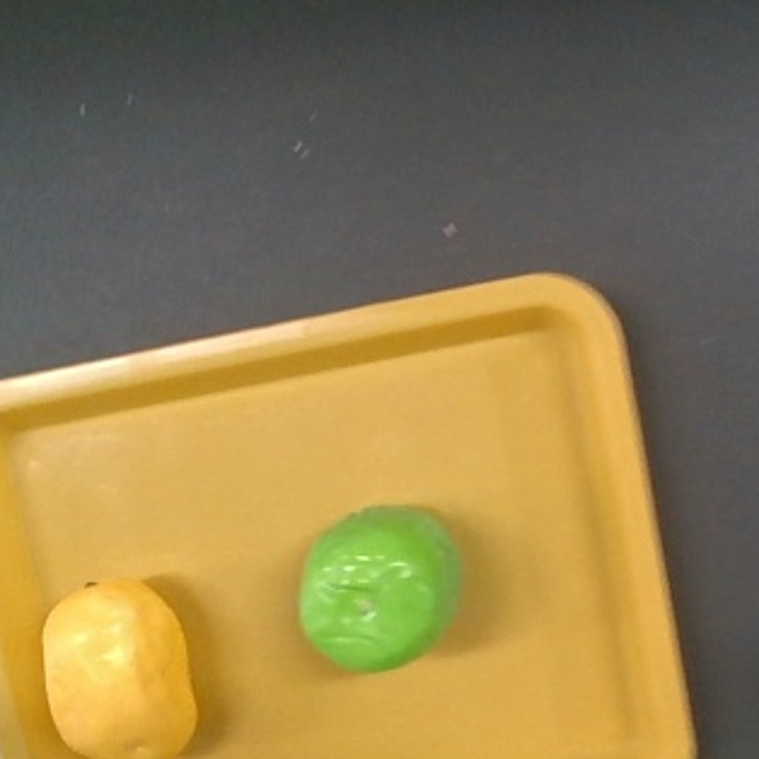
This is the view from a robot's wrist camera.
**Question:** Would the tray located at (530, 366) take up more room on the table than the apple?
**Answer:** yes

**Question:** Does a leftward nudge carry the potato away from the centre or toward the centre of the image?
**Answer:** away from the centre

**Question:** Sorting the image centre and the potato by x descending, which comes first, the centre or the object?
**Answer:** the centre

